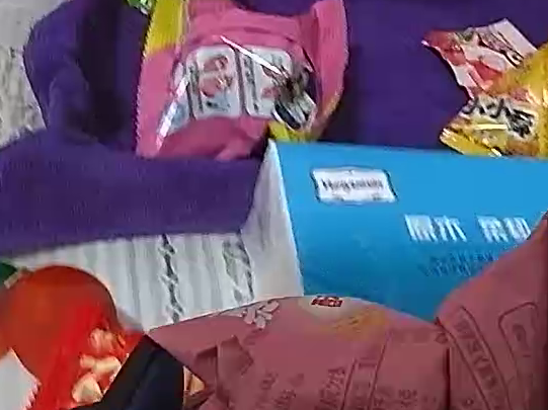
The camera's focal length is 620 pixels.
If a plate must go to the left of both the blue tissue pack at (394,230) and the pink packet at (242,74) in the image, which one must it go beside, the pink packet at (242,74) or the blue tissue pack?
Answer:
The pink packet
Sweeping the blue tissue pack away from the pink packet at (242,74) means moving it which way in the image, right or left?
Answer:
Right
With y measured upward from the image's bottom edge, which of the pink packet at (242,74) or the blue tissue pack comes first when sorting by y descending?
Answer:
The pink packet
